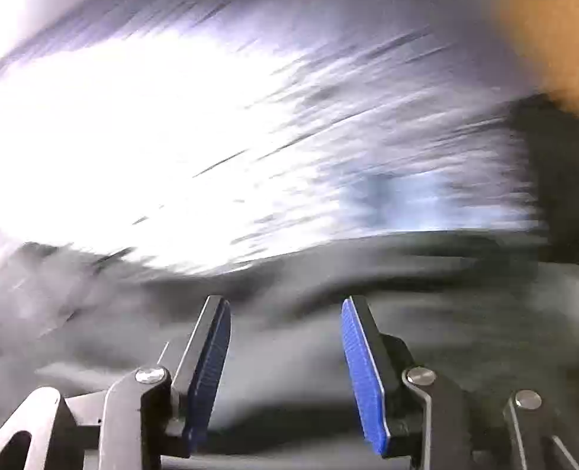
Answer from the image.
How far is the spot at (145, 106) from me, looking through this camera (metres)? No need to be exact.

About 0.47 m.

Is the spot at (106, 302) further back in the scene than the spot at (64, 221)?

Nope.

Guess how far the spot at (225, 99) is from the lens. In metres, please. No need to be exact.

About 0.48 m.

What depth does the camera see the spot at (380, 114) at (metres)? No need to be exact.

About 0.46 m.

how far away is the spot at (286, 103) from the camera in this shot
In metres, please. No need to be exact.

About 0.47 m.

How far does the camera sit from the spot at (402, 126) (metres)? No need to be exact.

About 0.45 m.

